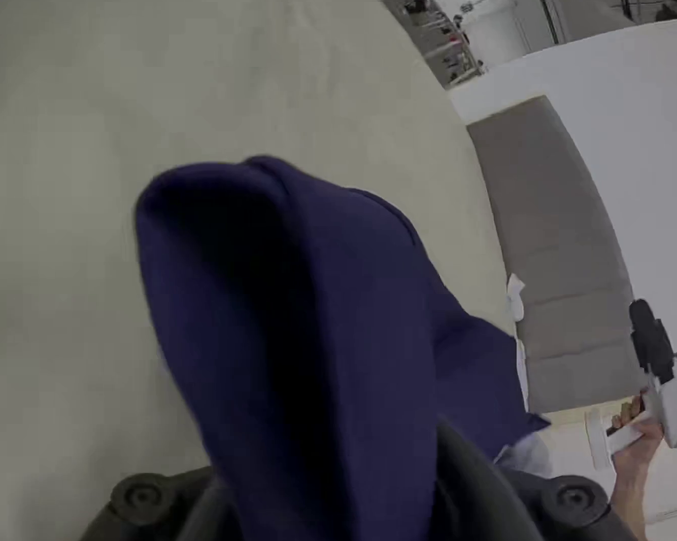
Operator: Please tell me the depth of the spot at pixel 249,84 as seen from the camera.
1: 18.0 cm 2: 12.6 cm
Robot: 1
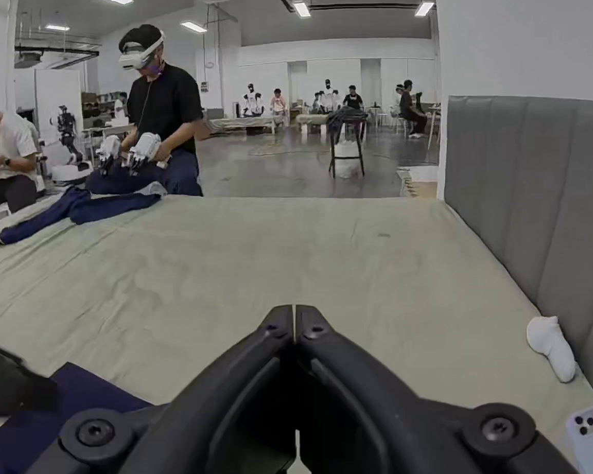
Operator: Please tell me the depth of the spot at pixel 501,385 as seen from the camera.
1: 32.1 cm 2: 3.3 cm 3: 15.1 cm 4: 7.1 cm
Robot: 1
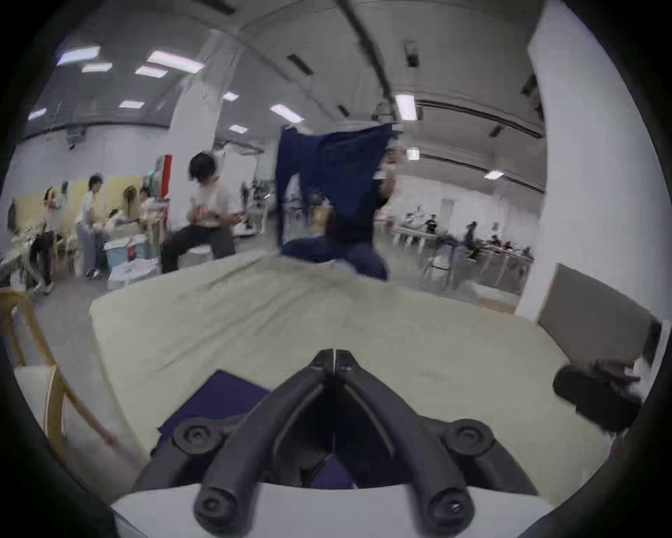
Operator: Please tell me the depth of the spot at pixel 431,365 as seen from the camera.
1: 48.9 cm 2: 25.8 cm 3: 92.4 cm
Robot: 1
